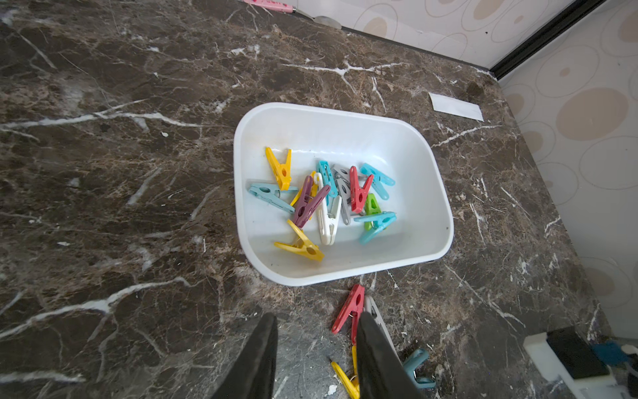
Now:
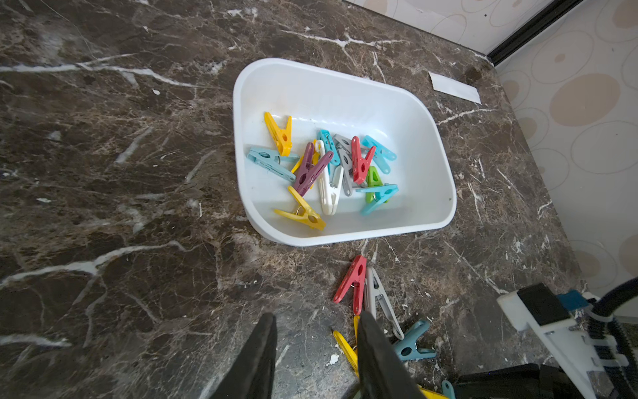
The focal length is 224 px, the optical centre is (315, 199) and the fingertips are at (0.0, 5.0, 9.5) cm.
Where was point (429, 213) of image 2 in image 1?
[426, 241]
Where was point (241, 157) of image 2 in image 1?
[240, 195]
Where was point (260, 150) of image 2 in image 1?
[260, 186]
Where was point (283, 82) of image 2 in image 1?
[282, 121]
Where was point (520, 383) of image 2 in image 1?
out of view
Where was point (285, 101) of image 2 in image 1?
[285, 136]
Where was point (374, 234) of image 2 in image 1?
[371, 266]
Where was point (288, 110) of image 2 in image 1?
[288, 143]
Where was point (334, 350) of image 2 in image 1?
[333, 381]
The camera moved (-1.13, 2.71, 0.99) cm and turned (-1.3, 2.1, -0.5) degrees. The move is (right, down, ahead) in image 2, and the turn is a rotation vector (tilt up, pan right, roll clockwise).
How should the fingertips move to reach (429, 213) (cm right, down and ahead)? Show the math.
In image 1: (426, 241)
Lens distortion: small, but non-square pixels can throw off triangulation
Estimated depth ≈ 27.3 cm
Right of the camera = (x − centre x) × depth / focal length = (429 − 315) × 27.3 / 224 = 13.9 cm
Down from the camera = (y − centre y) × depth / focal length = (213 − 199) × 27.3 / 224 = 1.7 cm
From the fingertips = (right, down, depth) − fingertips = (13.9, 1.7, 27.3) − (0.0, 5.0, 9.5) = (13.9, -3.3, 17.8) cm
Is that point where the fingertips would close? no
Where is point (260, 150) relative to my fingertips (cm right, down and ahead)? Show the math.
In image 1: (260, 186)
Lens distortion: small, but non-square pixels can throw off triangulation
Estimated depth ≈ 23.0 cm
Right of the camera ≈ -5.7 cm
Down from the camera ≈ -4.7 cm
From the fingertips = (right, down, depth) − fingertips = (-5.7, -4.7, 23.0) − (0.0, 5.0, 9.5) = (-5.7, -9.7, 13.5) cm
Is that point where the fingertips would close? no
